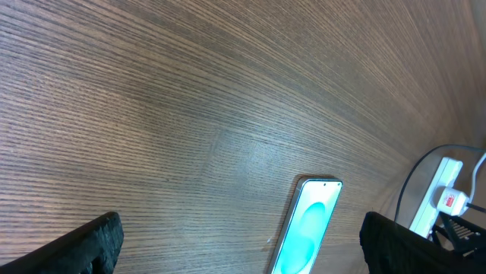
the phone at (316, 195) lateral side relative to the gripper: right
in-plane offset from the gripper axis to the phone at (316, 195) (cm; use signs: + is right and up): [7.5, -9.2]
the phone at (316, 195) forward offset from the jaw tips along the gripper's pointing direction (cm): 13.1
